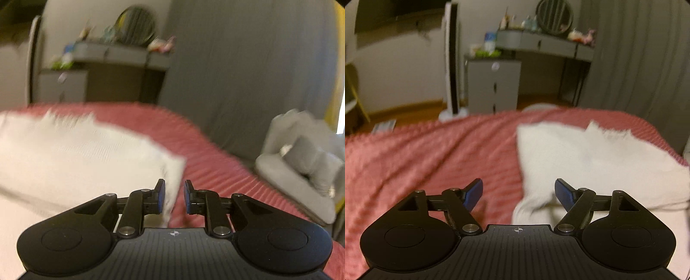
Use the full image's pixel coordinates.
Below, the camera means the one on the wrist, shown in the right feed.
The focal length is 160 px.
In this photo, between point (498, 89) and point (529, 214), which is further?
point (498, 89)

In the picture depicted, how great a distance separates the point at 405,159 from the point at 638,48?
146.1cm

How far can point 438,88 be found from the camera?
1.348 m

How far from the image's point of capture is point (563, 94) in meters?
1.790

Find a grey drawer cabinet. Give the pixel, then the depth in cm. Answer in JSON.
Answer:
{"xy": [493, 85], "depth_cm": 112.6}

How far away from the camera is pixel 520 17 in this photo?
1.147 m

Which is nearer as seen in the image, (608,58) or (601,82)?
(608,58)

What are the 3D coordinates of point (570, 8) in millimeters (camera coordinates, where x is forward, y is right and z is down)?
(1200, 555, -1398)

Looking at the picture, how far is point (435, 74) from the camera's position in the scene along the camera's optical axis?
126.3cm

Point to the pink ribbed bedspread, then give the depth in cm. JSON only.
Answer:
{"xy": [420, 163], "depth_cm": 20.7}

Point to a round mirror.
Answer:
(555, 15)

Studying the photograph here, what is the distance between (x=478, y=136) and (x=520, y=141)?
83 millimetres

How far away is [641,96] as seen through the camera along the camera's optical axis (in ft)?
3.050

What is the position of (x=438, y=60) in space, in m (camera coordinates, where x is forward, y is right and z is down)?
(1.195, -0.720, -0.730)

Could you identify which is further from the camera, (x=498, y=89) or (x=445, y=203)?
(x=498, y=89)

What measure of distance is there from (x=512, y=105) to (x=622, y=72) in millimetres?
980

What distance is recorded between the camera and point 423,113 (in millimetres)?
1355

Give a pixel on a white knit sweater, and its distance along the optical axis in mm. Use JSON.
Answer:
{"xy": [582, 161], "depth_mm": 236}

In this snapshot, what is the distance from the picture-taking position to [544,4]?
1113 millimetres

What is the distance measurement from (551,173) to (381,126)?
1636mm

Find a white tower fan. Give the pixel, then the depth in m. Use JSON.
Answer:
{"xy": [451, 60], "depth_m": 1.033}

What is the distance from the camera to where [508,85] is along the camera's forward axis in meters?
1.167
